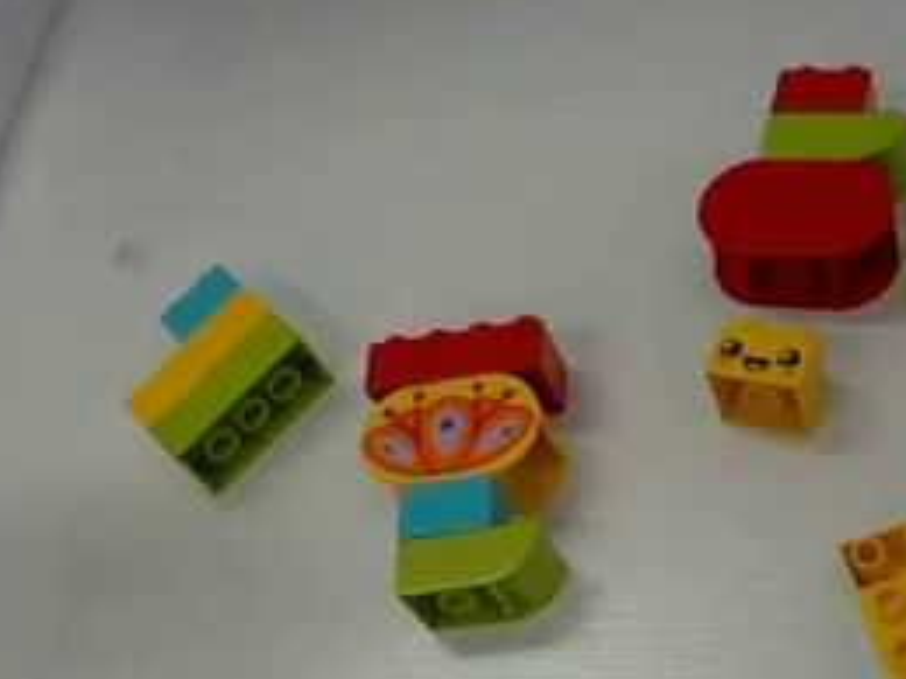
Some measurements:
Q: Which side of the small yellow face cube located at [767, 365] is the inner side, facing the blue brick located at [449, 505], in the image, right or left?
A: left
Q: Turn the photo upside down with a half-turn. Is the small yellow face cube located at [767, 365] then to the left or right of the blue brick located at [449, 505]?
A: left
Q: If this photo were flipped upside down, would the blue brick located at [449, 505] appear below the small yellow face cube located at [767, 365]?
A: no
